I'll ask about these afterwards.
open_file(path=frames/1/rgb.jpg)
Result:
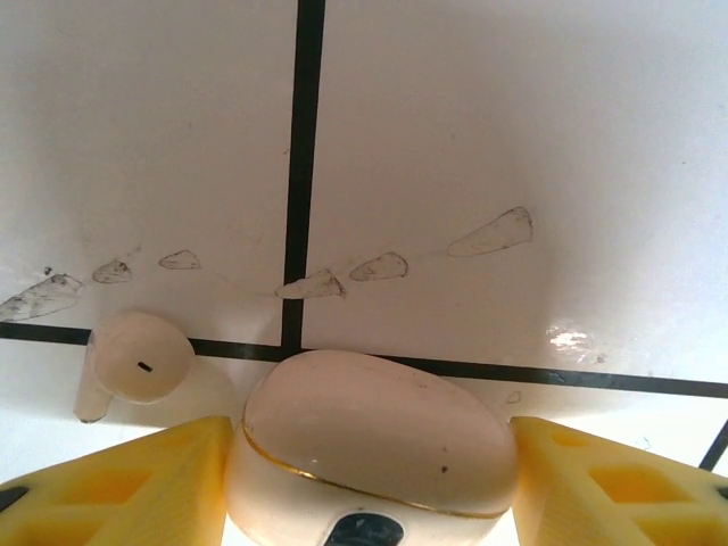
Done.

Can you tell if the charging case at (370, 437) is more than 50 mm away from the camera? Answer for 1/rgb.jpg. Yep
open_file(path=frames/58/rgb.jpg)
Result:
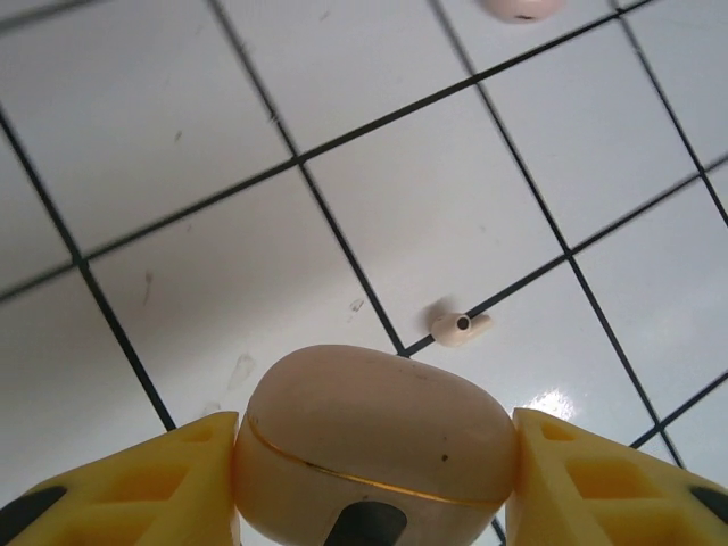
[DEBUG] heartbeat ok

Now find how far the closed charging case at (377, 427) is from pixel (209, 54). 190 mm
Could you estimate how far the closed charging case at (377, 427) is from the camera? 73 mm
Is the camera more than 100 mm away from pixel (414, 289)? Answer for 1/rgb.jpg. Nope
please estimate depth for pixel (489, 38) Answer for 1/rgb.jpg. 66 mm
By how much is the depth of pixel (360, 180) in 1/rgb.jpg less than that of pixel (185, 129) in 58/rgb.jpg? 119 mm
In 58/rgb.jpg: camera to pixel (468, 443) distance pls 75 mm
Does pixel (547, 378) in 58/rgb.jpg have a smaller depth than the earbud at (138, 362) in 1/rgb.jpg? Nope
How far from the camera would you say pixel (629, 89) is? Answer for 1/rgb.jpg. 69 mm
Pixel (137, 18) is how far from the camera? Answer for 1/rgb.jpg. 64 mm
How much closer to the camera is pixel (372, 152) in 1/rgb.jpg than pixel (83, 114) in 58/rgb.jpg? 113 mm
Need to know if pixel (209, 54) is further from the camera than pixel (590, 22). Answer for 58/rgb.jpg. Nope
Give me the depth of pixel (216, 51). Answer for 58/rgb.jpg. 200 mm
